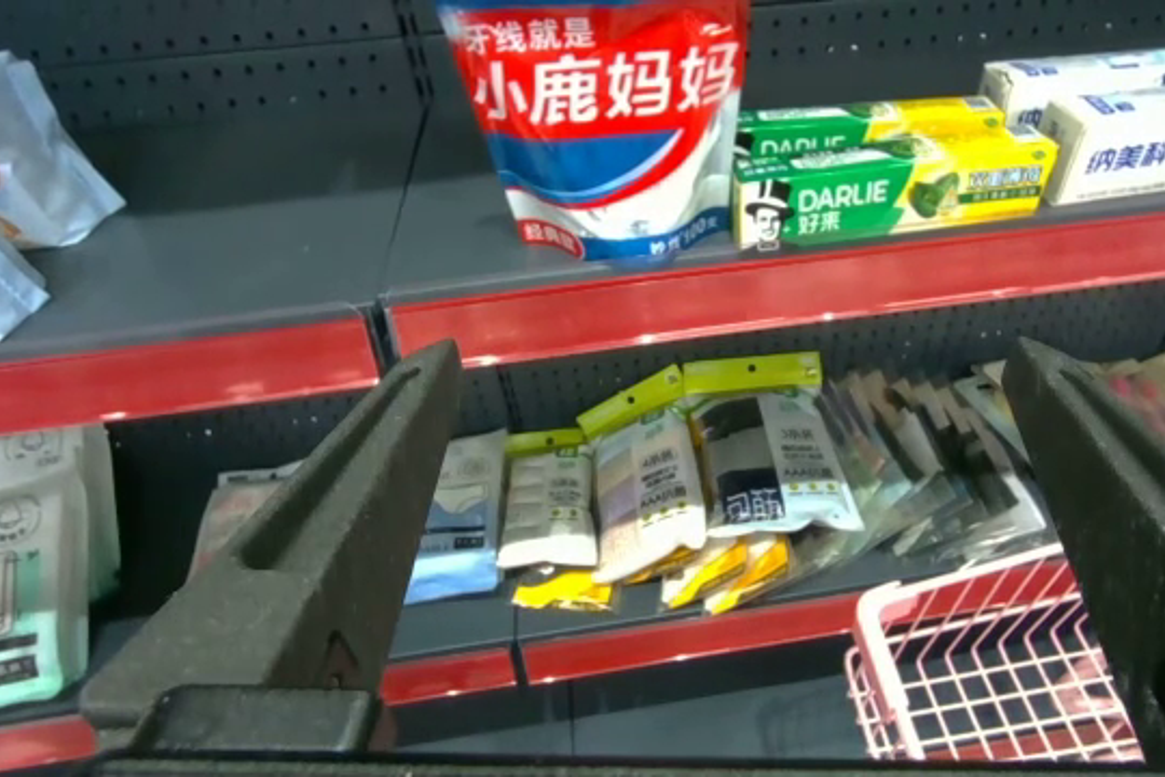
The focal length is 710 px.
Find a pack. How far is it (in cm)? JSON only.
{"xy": [602, 78], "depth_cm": 34.8}
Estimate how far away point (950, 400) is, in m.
0.879
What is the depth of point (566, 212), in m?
0.391
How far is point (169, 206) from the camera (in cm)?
49.0
